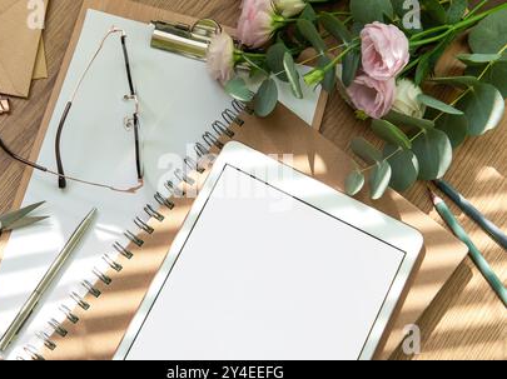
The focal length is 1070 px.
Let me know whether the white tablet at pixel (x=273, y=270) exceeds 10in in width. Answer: no
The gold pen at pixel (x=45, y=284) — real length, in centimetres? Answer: 13.8
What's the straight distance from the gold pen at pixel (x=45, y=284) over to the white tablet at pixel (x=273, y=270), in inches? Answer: 7.3
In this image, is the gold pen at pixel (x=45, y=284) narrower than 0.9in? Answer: yes
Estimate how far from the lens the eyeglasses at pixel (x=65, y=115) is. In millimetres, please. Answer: 889
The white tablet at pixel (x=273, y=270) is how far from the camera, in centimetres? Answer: 86.1
